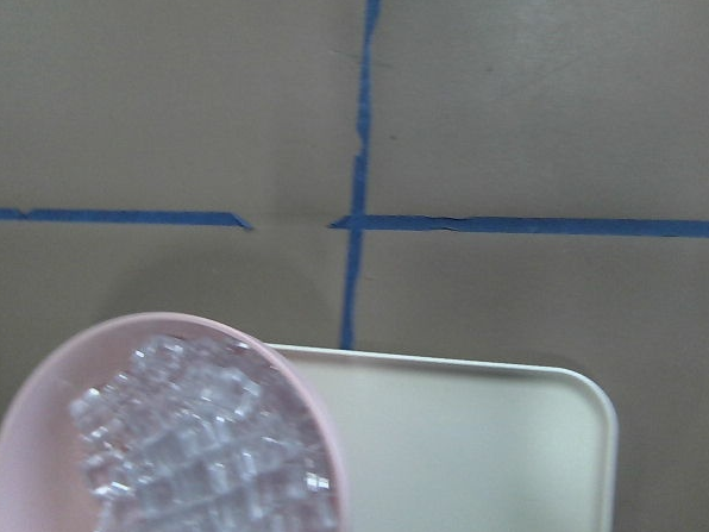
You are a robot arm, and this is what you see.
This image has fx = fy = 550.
Operator: Depth to the spot at pixel x=70, y=523, please.
Robot: ~12.5 inches
Operator: What is the depth value of the spot at pixel x=288, y=346?
Robot: ~14.4 inches
Operator: Checking: how far is the spot at pixel x=20, y=221 from my camera right now?
Robot: ~16.9 inches
